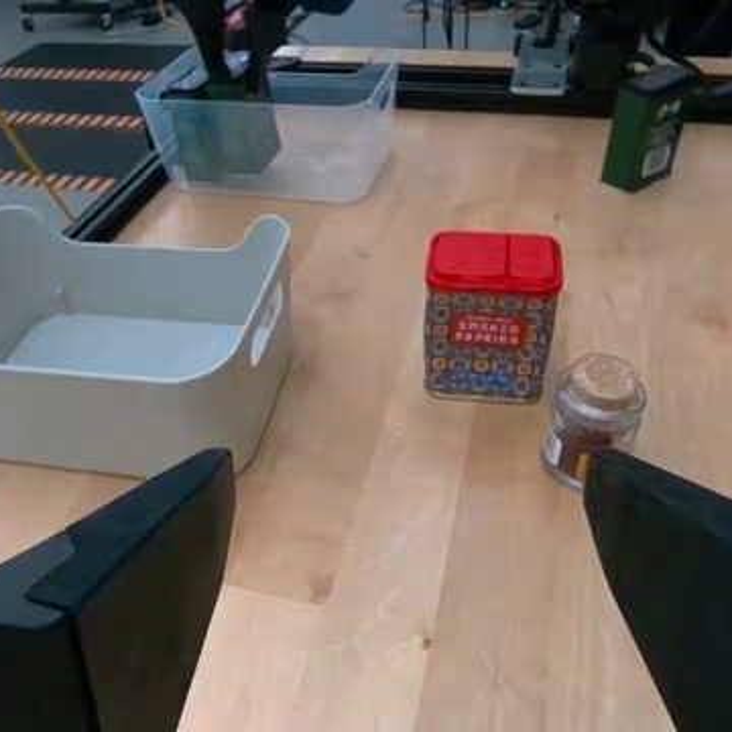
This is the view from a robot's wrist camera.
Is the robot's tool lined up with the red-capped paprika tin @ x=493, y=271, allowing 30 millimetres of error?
no
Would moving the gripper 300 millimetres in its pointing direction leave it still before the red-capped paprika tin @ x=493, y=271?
no
